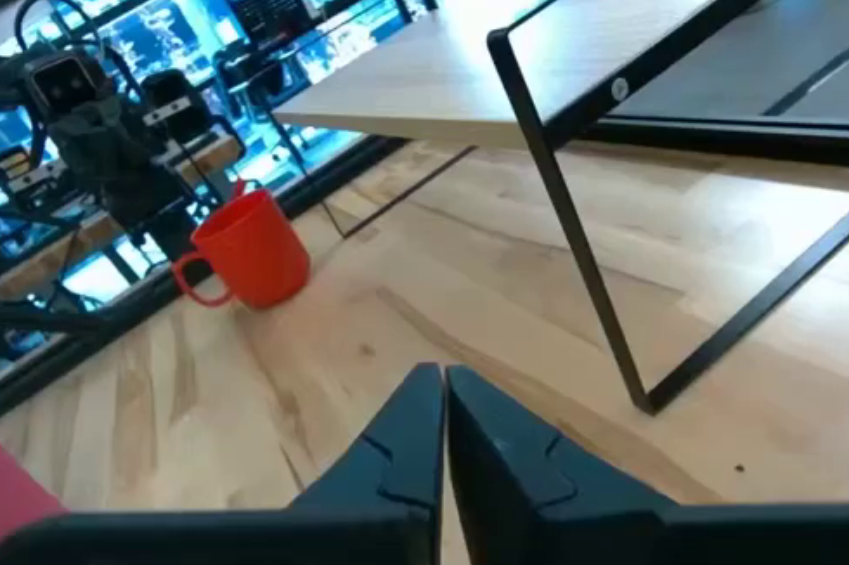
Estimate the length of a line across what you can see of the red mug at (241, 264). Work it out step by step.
Actual span ≈ 10.8 cm
Edge pixels: (210, 217), (268, 305)
Apparent span = √((268 - 210)² + (305 - 217)²) = 105 px
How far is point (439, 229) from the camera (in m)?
0.514
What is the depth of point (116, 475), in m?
0.434
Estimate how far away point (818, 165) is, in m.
0.340
